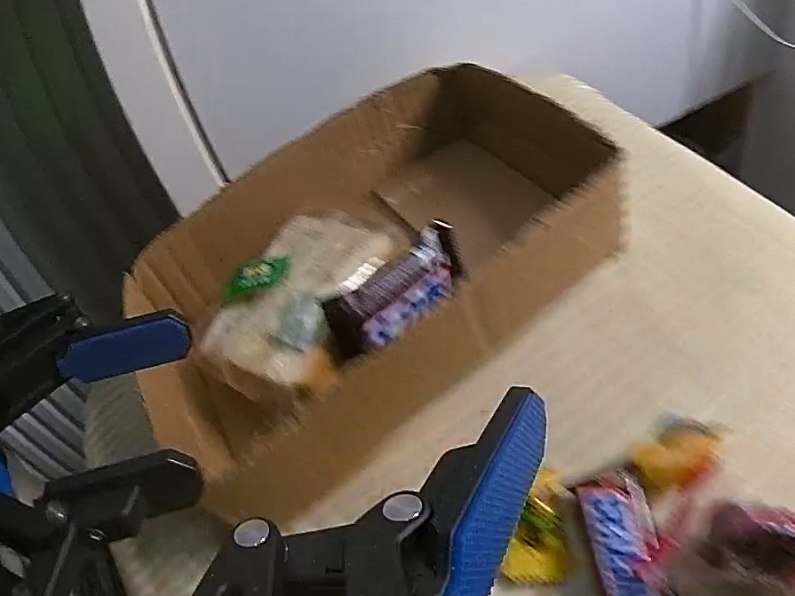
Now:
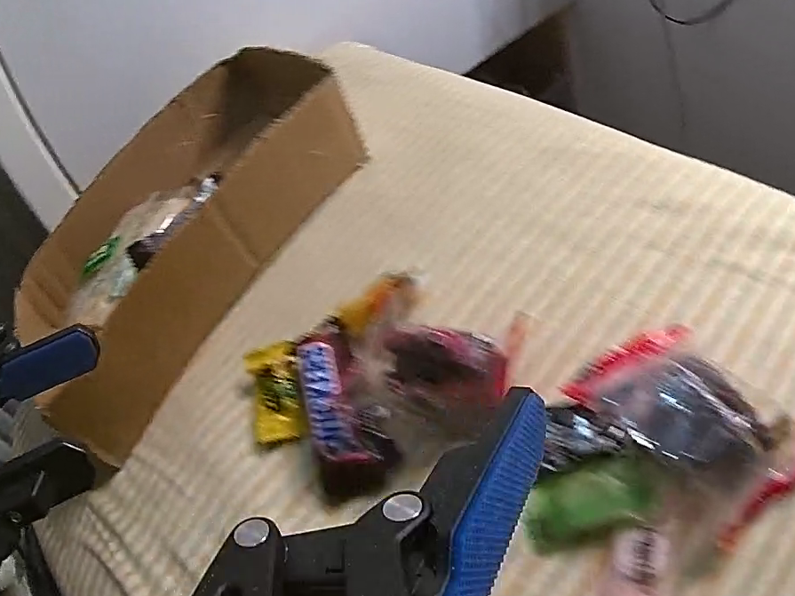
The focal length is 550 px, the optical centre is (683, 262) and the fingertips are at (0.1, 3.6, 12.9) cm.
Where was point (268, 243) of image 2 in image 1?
[505, 331]
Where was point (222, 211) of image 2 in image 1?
[477, 302]
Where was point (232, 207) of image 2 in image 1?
[489, 297]
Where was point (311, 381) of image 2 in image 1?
[604, 535]
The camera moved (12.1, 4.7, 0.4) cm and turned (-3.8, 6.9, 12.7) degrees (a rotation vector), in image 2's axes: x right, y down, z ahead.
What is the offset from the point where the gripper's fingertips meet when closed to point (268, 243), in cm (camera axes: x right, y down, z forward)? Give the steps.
Same point in image 1: (505, 331)
Lens distortion: too large to triangulate
Depth: about 23.7 cm
Right of the camera: about -22.6 cm
Down from the camera: about -1.0 cm
Offset = (right, down, depth) - fingertips = (-22.6, -1.0, 23.7) - (0.1, 3.6, 12.9) = (-22.7, -4.6, 10.8) cm
Would closing now pinch that exact spot? no
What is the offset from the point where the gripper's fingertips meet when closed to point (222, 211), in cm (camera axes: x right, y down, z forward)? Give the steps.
Same point in image 1: (477, 302)
Lens distortion: too large to triangulate
Depth: about 19.9 cm
Right of the camera: about -22.8 cm
Down from the camera: about -2.5 cm
Offset = (right, down, depth) - fingertips = (-22.8, -2.5, 19.9) - (0.1, 3.6, 12.9) = (-22.9, -6.1, 7.0) cm
Would closing now pinch that exact spot? no
